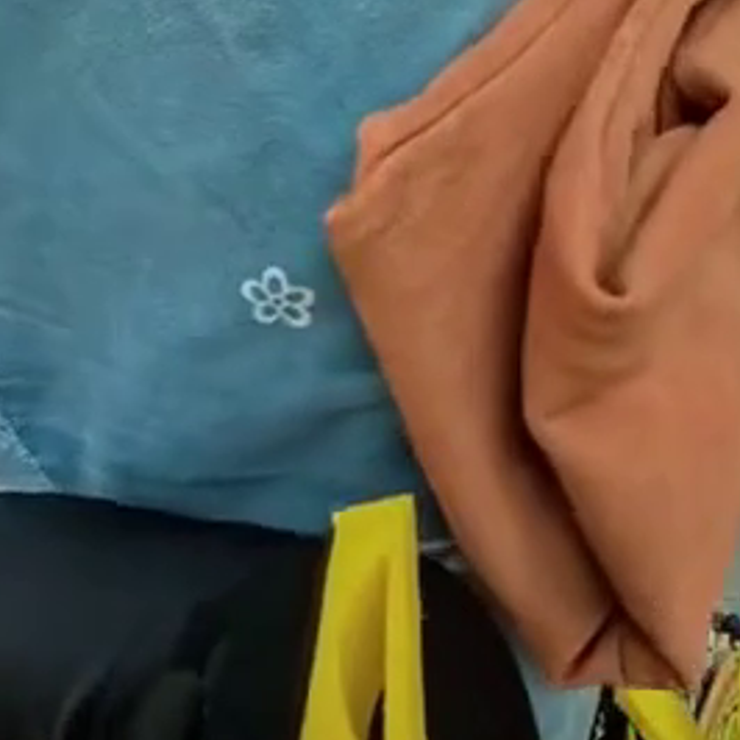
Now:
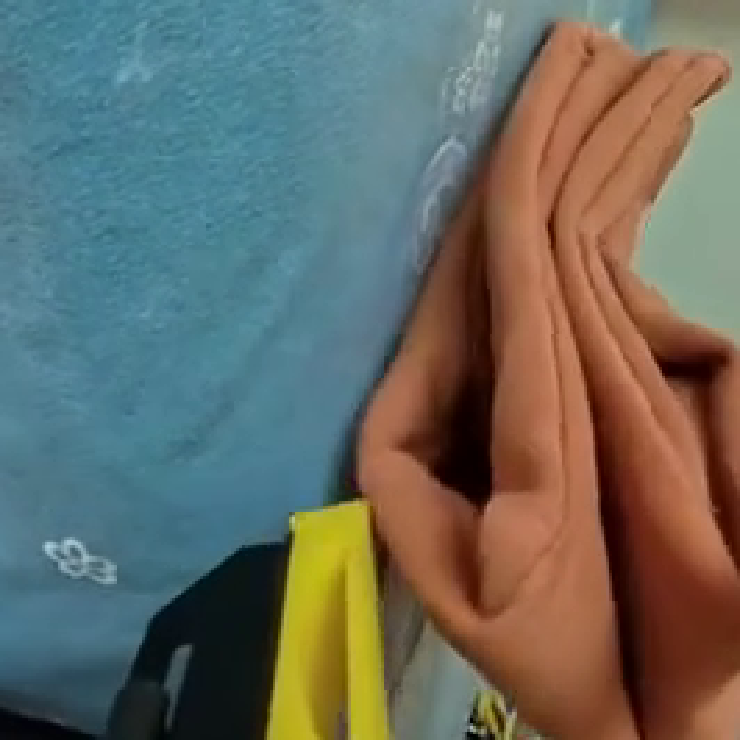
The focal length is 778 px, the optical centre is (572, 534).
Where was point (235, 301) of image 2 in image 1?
[440, 0]
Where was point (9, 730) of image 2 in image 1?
[191, 533]
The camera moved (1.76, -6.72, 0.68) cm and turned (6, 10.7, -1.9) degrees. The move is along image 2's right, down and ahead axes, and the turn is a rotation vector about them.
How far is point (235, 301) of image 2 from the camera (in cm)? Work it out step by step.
Match in image 1: (440, 0)
Lens distortion: too large to triangulate
Depth by eye ~ 17.3 cm
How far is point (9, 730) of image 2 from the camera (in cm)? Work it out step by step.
Match in image 1: (191, 533)
Lens distortion: too large to triangulate
Depth by eye ~ 31.4 cm
